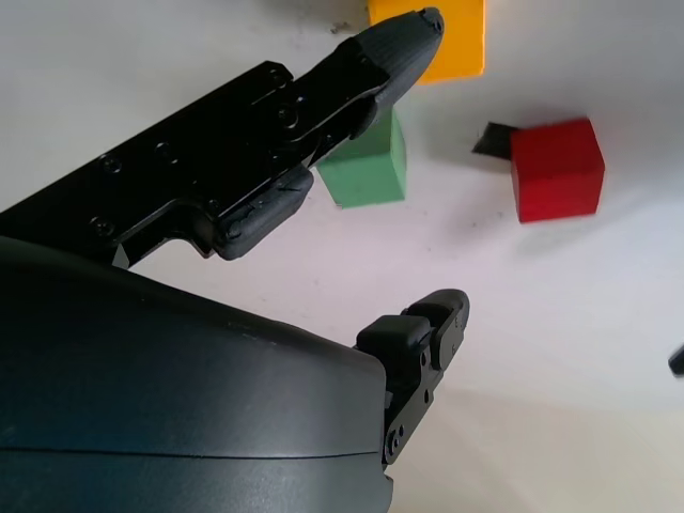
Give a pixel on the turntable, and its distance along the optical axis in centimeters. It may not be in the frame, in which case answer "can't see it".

can't see it

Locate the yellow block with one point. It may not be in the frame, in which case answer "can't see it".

(455, 42)

